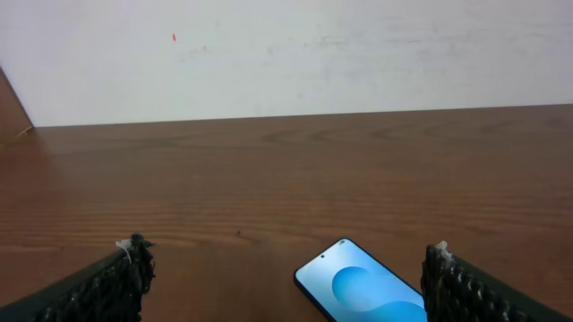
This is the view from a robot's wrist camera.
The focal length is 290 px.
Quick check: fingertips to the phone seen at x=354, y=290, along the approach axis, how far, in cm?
10.8 cm
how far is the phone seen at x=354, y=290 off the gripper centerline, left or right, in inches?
2.3 in right
